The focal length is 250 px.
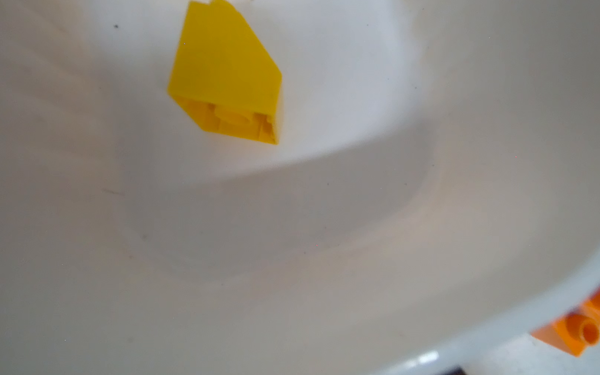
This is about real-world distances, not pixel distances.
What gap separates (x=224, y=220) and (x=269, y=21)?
0.081 metres

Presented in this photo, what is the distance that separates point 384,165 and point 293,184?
40 millimetres

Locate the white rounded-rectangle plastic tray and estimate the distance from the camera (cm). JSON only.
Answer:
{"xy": [349, 238], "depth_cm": 10.2}

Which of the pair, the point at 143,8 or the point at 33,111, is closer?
the point at 33,111

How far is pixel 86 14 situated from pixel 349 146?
0.373 ft

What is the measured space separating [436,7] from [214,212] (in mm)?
116

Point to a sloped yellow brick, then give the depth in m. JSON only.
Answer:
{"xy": [227, 69], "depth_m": 0.076}

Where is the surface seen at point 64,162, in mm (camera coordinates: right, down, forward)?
(-77, -8, 88)

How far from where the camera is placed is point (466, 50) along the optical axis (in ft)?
0.285

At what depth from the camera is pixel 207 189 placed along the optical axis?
0.101 metres

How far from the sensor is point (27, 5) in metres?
0.088

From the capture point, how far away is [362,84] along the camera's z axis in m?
0.109

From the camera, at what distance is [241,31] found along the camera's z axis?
77mm

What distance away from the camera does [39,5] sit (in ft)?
0.303

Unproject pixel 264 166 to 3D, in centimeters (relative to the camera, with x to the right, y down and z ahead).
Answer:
(-1.4, -0.8, 10.4)

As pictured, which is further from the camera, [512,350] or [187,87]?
[512,350]

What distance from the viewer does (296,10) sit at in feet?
0.361

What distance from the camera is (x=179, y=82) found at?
75 millimetres
